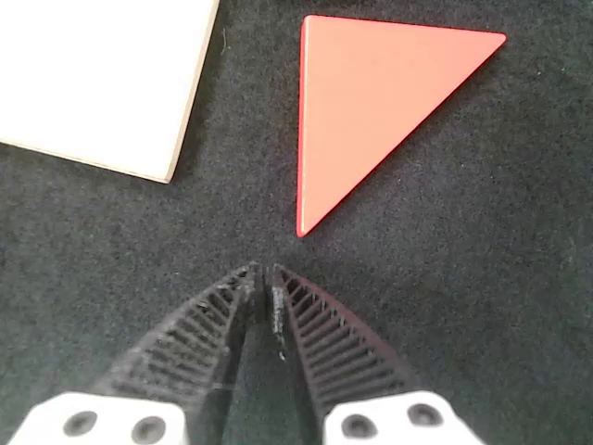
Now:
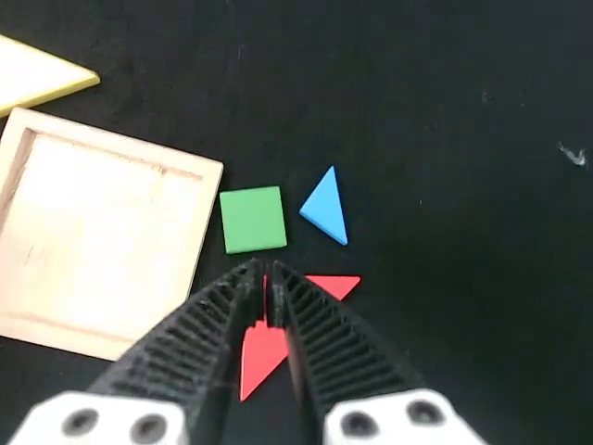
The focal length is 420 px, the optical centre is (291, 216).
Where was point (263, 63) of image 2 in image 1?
out of view
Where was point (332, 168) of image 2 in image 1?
out of view
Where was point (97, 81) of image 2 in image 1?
out of view
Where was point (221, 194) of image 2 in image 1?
out of view
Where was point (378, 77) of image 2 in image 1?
out of view
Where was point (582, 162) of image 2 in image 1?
out of view
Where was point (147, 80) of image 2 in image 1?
out of view
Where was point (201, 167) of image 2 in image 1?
out of view
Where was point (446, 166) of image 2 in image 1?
out of view
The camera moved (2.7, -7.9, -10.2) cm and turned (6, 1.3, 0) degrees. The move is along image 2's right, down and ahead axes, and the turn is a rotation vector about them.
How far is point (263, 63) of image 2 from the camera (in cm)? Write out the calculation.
In image 1: out of view, so can't triangulate
Depth by eye ≈ 27.0 cm
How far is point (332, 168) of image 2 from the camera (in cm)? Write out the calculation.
In image 1: out of view, so can't triangulate
Depth by eye ≈ 25.6 cm
